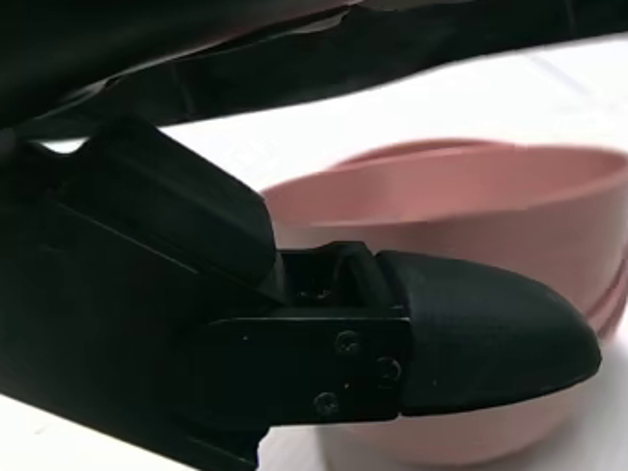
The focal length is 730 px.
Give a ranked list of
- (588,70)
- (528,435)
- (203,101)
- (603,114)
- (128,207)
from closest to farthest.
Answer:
(128,207) < (528,435) < (603,114) < (588,70) < (203,101)

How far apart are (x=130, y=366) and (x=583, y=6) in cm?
85.8

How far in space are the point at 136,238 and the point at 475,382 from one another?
0.05 metres

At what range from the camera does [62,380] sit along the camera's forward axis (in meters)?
0.10

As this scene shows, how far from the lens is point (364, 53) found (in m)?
0.77

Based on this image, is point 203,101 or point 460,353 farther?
point 203,101

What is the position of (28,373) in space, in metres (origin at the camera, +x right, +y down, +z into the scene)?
(-0.035, 0.017, 0.096)

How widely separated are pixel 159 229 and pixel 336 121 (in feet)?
1.33

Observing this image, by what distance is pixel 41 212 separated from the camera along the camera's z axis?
0.297 feet

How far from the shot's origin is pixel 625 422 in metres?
0.25

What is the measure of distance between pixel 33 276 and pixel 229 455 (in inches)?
1.43

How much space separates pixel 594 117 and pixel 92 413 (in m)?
0.43

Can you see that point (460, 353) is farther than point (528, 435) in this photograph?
No

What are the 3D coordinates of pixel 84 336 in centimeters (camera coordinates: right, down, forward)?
(-2.8, 1.2, 9.6)

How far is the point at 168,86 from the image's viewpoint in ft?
2.52

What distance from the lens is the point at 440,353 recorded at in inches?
4.13

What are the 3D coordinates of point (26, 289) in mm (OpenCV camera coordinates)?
(-34, 6, 93)

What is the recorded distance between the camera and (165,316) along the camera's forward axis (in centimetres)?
9.8

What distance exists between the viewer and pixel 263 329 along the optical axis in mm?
99

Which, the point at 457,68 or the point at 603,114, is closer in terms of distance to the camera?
the point at 603,114

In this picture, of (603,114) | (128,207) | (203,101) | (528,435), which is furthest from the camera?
(203,101)

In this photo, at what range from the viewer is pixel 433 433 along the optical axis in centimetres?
22.5

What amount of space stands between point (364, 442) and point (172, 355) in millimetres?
170
